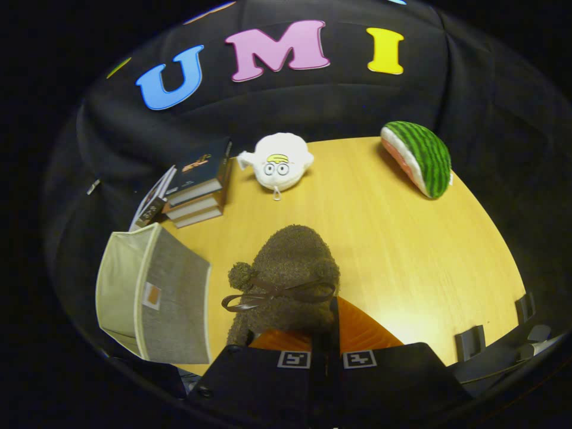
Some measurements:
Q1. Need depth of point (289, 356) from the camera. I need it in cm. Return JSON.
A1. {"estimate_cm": 6.0}

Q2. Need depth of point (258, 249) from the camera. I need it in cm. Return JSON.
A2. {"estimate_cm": 40.3}

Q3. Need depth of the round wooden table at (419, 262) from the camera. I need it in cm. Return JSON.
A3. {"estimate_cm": 28.1}

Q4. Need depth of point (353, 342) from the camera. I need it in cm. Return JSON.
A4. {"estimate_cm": 7.0}

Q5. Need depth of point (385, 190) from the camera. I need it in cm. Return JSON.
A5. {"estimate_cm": 42.7}

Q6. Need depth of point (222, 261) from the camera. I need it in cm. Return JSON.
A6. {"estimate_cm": 40.6}

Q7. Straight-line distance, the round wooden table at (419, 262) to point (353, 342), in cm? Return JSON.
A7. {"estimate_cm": 29.7}

